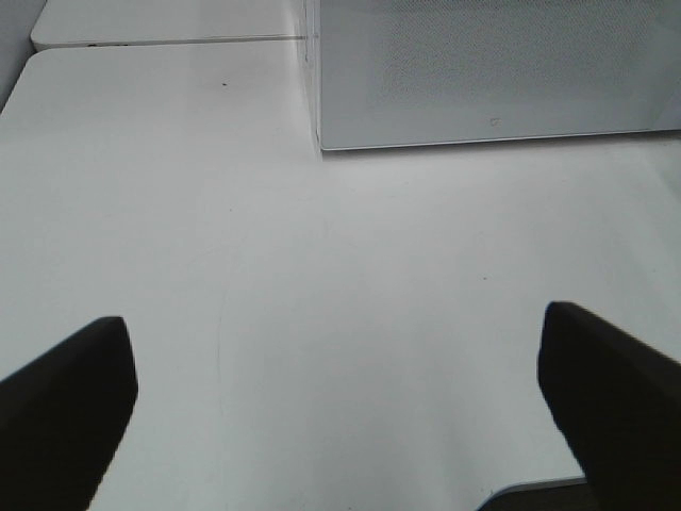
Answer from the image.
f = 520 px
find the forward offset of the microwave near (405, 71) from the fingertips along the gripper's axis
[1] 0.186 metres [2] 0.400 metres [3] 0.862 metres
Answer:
[2] 0.400 metres
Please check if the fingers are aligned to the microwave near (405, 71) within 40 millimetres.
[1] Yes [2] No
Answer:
[2] No
